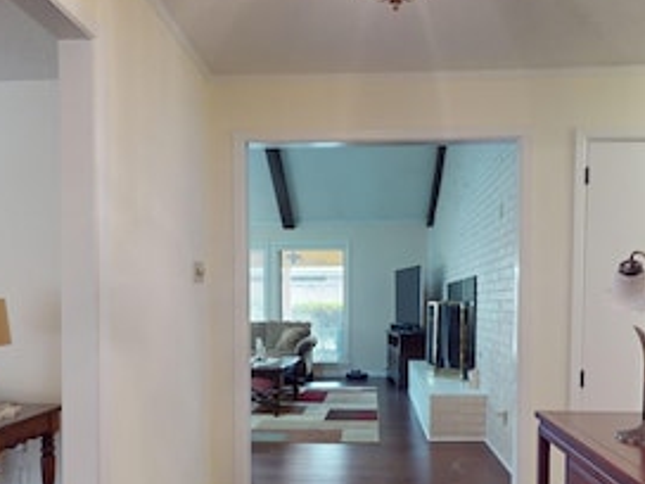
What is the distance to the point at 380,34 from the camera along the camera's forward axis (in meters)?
3.07

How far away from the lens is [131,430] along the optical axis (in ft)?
7.75

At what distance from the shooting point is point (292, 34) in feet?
10.2

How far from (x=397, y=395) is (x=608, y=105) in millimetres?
4992

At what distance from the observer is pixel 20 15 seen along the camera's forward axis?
2.96 metres

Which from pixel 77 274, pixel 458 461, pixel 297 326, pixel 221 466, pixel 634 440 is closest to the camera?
pixel 634 440

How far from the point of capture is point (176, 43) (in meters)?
3.10

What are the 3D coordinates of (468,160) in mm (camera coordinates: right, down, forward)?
(1495, -794, 6234)

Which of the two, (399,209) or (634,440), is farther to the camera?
(399,209)

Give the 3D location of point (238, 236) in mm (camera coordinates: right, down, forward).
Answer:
(-481, -14, 3577)

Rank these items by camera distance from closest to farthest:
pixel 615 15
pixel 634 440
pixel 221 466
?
pixel 634 440 → pixel 615 15 → pixel 221 466

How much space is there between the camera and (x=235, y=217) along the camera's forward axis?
359 centimetres

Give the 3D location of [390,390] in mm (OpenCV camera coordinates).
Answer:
(932, 2038, 7994)

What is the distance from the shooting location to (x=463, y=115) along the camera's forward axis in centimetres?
354

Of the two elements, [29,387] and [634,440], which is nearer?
[634,440]

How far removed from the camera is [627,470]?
1.33 meters

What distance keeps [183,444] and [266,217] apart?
673 centimetres

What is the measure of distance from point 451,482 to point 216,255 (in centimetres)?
209

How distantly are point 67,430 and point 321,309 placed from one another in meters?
7.70

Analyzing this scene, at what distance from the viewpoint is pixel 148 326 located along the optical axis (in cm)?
259

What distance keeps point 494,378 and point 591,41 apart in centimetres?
262

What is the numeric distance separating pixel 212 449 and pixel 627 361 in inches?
96.2
